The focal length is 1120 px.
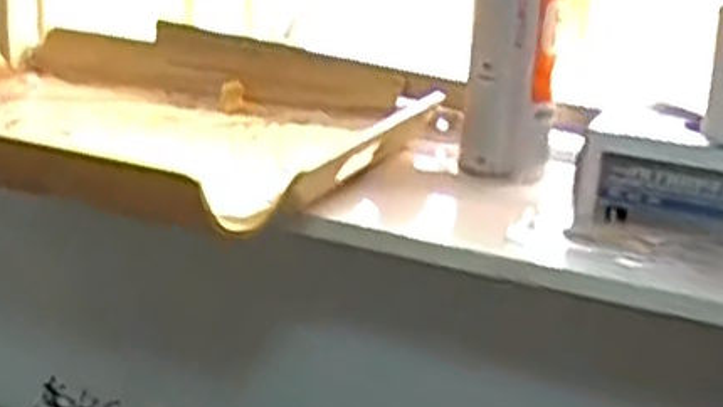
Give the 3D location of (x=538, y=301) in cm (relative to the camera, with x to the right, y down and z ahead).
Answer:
(10.5, 5.9, 67.3)

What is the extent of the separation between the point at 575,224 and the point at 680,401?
131 millimetres

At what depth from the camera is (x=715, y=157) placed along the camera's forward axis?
671 millimetres

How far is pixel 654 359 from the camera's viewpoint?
0.680m

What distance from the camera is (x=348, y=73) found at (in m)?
0.883

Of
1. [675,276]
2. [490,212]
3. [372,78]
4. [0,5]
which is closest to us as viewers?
[675,276]

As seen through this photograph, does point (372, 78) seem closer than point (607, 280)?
No

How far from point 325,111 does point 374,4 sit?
0.564ft

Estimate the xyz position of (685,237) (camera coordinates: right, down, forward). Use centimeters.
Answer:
(19.3, 2.1, 68.3)

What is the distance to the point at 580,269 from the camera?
633 mm

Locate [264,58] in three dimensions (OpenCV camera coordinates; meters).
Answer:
(-0.079, -0.118, 0.910)

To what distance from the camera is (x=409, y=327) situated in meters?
0.783

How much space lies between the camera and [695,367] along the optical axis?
2.194 ft

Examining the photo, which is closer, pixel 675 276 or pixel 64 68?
pixel 675 276

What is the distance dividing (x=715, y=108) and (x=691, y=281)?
108 mm

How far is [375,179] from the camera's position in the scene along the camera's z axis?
804mm

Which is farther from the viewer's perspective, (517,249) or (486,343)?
(486,343)

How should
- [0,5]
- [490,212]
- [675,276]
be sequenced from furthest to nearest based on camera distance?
[0,5] → [490,212] → [675,276]

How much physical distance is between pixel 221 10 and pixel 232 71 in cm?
30.5

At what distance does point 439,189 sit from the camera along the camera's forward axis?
0.789m

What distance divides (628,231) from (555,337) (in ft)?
0.267

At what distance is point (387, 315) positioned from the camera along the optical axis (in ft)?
2.554

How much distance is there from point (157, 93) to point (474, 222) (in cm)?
30.7
